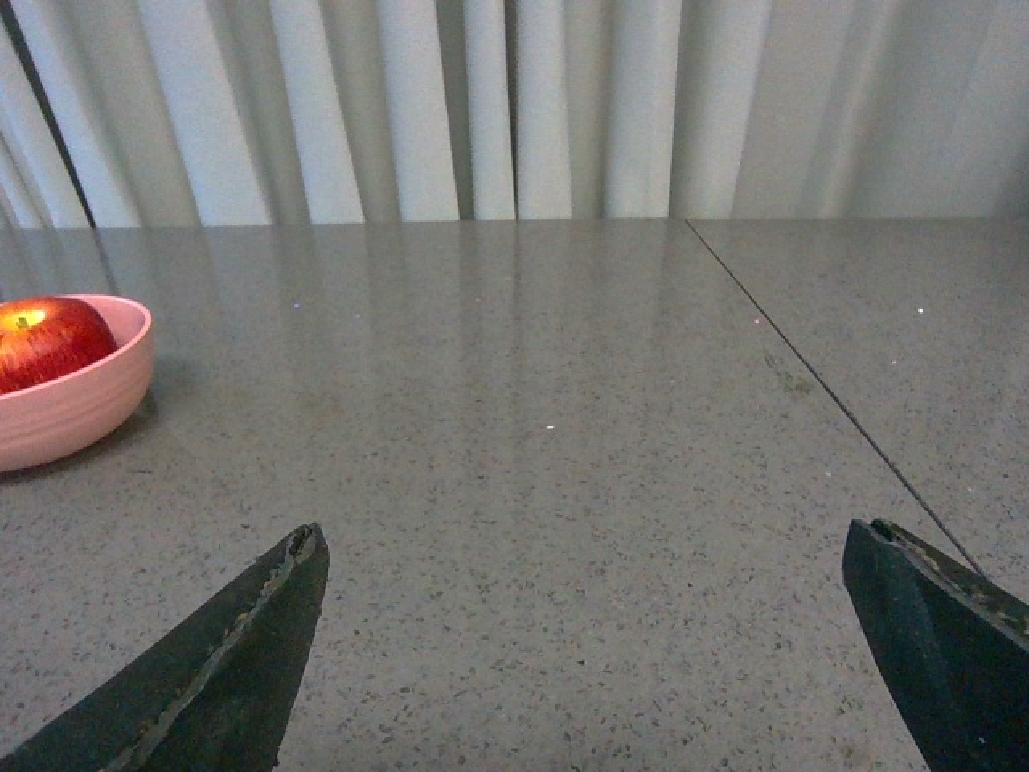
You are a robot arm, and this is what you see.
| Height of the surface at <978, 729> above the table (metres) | 0.121 |
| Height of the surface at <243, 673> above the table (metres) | 0.128 |
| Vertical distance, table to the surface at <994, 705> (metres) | 0.125 |
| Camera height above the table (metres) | 0.193 |
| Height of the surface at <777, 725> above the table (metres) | 0.000 |
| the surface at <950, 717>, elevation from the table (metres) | 0.118 |
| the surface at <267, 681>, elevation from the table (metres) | 0.122 |
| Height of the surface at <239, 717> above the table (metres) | 0.124 |
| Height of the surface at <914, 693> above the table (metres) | 0.115 |
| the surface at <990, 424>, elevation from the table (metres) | 0.000 |
